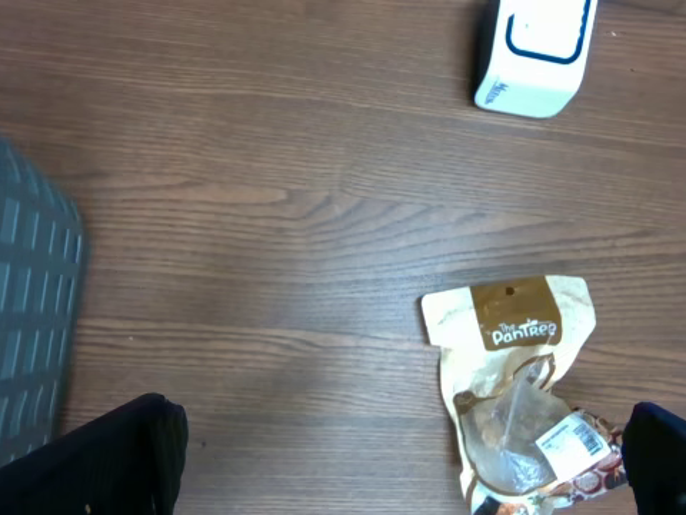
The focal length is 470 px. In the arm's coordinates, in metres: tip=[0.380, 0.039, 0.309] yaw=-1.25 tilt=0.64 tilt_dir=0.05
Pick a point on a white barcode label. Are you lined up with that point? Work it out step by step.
White barcode label: at (573, 445)
Going straight down, the gripper lands at: (325, 355)
Gap right in the picture ~ 0.195 m
Gap up in the picture ~ -0.069 m
Picture right, in the arm's axes = (cos(yaw), sin(yaw)) = (cos(-1.25), sin(-1.25)) = (0.315, -0.949)
Picture up, in the arm's axes = (-sin(yaw), cos(yaw)) = (0.949, 0.315)
Move = gap right * picture right + gap up * picture up = 0.195 * (0.315, -0.949) + (-0.069) * (0.949, 0.315) = (-0.004, -0.207) m
Goal = tip + move = (0.380, 0.039) + (-0.004, -0.207) = (0.376, -0.168) m
Distance to move = sqrt((-0.004)**2 + (-0.207)**2) = 0.207 m
Lined up (within 0.02 m)? 0.207 >= 0.02, so no
